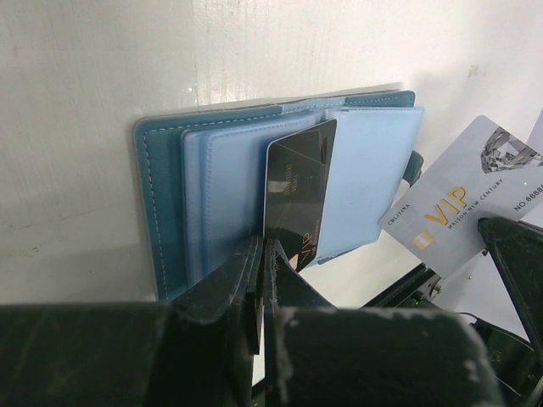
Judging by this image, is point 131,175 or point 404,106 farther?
point 404,106

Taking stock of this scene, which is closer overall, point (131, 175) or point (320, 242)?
point (131, 175)

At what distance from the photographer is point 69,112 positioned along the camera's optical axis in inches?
3.64

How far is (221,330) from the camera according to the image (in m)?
0.049

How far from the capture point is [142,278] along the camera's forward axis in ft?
0.438

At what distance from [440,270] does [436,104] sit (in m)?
0.118

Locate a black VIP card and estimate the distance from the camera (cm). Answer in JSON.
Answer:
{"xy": [297, 196], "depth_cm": 15.4}

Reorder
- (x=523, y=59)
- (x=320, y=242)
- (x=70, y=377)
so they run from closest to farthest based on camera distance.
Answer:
(x=70, y=377)
(x=320, y=242)
(x=523, y=59)

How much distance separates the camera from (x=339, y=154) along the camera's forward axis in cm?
17.0

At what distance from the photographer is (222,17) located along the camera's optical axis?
0.359 ft

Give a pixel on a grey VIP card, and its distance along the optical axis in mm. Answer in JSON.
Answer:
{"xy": [457, 212], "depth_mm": 192}

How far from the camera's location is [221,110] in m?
0.123

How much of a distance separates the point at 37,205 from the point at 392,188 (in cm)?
18.3

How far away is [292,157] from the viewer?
0.141 metres

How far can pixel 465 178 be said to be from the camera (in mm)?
186

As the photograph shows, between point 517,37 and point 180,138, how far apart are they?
31.9cm

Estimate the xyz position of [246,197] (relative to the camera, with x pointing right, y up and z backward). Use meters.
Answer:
(-0.012, 0.004, -0.135)

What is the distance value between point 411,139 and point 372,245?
10.0 centimetres

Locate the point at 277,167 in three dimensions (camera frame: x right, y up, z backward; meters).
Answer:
(0.001, 0.016, -0.136)
